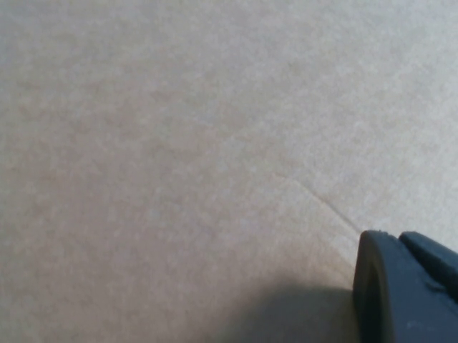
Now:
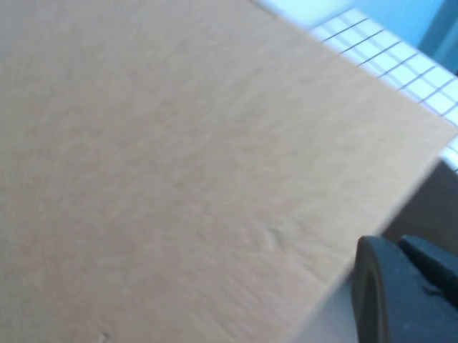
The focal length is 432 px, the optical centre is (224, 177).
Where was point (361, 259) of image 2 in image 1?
on the gripper
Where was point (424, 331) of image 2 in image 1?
on the gripper
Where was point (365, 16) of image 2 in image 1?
out of view
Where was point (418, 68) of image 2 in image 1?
out of view
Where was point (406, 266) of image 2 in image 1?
on the gripper
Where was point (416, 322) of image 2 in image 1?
on the gripper
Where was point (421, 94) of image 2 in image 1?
out of view
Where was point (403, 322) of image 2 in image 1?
on the gripper
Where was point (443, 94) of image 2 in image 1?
out of view
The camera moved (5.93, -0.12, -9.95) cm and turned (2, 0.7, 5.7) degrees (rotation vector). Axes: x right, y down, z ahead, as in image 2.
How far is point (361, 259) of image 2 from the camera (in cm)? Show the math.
In image 1: it moves with the camera, so can't triangulate
Estimated depth ≈ 11.1 cm
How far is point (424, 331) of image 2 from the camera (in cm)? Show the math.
In image 1: it moves with the camera, so can't triangulate
Estimated depth ≈ 7.4 cm
